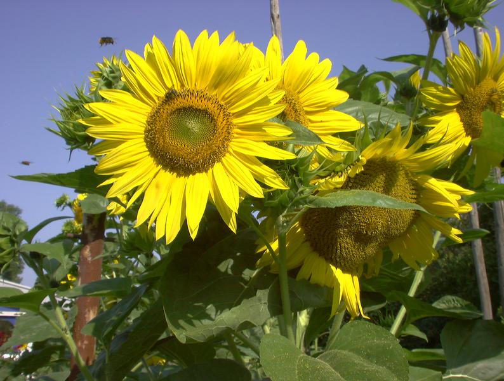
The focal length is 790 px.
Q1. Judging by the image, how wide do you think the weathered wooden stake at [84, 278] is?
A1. 40 mm

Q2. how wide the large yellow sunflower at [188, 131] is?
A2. 249 mm

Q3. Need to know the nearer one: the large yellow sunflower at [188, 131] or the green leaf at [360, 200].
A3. the green leaf

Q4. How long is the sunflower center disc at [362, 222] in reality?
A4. 150 mm

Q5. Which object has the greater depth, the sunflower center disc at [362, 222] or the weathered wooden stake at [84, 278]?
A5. the weathered wooden stake

